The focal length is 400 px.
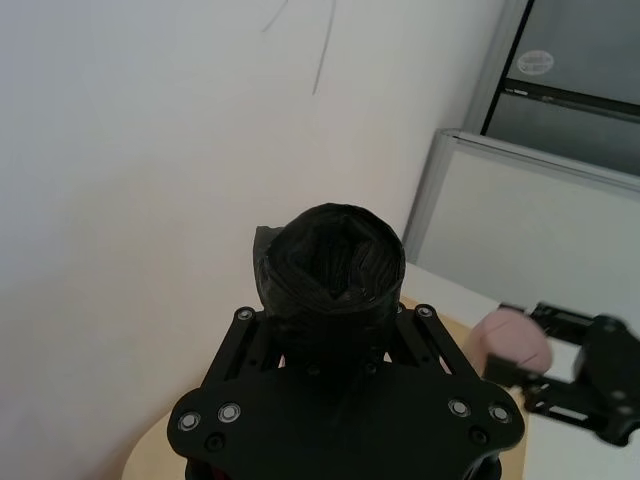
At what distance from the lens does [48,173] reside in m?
0.164

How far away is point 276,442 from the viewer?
103mm

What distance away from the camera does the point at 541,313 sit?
0.891 feet

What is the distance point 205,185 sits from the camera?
24.6 cm

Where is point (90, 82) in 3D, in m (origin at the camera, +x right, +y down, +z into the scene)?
(-0.096, -0.067, 0.164)

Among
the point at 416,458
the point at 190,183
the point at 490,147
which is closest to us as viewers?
the point at 416,458

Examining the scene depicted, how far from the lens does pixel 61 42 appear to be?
0.489ft

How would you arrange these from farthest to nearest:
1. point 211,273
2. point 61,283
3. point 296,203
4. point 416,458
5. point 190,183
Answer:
point 296,203 → point 211,273 → point 190,183 → point 61,283 → point 416,458

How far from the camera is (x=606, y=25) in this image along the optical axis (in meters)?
0.675

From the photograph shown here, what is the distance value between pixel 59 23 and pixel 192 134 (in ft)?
0.270

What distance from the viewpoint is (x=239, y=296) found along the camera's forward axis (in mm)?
336

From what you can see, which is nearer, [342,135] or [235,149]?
[235,149]

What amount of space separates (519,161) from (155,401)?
60.5 centimetres

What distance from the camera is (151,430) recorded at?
27.4 cm

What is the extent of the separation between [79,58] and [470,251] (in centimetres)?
67.0

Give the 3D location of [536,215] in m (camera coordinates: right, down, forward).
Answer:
(0.357, -0.042, 0.641)

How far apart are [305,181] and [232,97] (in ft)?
0.418

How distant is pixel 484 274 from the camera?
0.713m

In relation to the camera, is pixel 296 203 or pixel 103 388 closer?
pixel 103 388

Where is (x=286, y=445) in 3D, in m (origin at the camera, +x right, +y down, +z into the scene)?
(-0.008, 0.053, 0.102)

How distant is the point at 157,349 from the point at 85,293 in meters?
0.083

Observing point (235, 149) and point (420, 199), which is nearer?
point (235, 149)

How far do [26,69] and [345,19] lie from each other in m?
0.233
